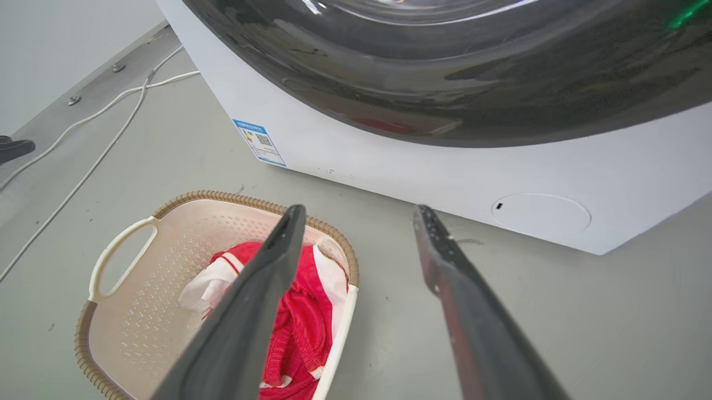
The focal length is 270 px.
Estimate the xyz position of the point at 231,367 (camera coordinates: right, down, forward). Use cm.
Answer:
(-2.8, 3.9, 6.2)

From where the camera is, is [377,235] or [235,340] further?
[377,235]

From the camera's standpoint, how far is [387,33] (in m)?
0.223

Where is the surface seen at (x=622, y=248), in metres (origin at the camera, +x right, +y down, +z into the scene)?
(0.424, 0.079, 0.412)

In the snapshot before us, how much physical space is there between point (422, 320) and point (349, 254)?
0.179 m

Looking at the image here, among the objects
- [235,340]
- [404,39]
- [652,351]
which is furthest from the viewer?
[652,351]

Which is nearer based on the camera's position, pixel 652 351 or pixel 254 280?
pixel 254 280

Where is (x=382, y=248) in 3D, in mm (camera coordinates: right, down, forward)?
(52, 88, 474)

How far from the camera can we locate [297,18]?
0.788ft

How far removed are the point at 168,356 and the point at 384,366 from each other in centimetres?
30.3

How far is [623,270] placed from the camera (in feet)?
1.297

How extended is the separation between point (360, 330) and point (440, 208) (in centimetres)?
23.0

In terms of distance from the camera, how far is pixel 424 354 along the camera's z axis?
380mm

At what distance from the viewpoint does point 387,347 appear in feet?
1.284

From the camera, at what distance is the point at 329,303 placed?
371mm

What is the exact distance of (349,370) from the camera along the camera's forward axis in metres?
0.382

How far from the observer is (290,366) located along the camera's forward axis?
34.6cm

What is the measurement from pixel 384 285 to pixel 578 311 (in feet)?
0.914

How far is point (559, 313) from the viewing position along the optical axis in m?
0.381

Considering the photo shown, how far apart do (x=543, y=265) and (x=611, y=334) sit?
4.61 inches

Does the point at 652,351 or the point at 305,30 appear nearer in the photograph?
the point at 305,30

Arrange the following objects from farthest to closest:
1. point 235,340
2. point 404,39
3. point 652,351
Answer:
1. point 652,351
2. point 404,39
3. point 235,340

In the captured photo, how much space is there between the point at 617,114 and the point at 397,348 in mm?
363
